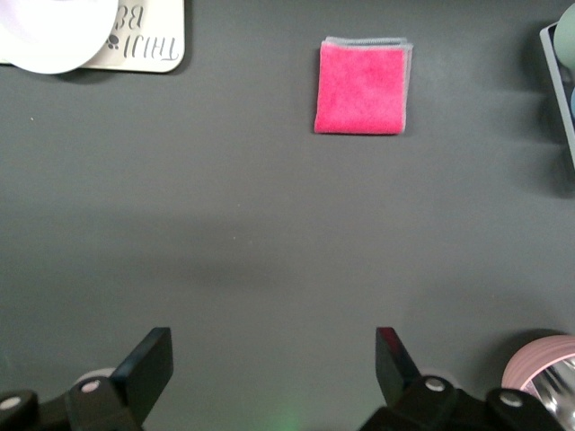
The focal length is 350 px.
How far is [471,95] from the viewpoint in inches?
18.23

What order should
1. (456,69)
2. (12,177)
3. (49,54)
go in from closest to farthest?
(456,69) → (49,54) → (12,177)

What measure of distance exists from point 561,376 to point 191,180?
607 mm

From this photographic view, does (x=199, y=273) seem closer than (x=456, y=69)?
No

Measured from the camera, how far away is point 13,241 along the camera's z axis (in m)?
0.573

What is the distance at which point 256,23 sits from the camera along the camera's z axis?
465mm

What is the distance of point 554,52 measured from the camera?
431 millimetres

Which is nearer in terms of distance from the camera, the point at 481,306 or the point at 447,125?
the point at 447,125

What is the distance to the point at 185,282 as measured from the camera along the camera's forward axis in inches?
22.21

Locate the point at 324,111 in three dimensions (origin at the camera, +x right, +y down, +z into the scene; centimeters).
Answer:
(4.6, -14.2, 46.9)

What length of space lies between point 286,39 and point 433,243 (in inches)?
14.06

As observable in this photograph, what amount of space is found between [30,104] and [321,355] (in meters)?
0.598

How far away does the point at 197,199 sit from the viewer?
530 mm

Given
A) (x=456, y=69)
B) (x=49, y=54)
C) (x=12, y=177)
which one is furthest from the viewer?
(x=12, y=177)

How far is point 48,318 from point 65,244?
0.475ft

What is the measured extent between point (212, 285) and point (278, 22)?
0.400 metres

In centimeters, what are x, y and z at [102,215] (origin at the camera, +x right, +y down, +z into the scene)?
(-29.8, -0.2, 54.9)

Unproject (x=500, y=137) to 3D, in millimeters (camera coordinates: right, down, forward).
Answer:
(288, -108, 472)

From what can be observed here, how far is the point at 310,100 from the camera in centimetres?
48.2

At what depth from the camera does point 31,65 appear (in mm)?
497

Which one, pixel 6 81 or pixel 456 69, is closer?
pixel 456 69

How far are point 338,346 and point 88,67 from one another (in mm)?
568

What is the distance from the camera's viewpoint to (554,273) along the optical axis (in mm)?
508
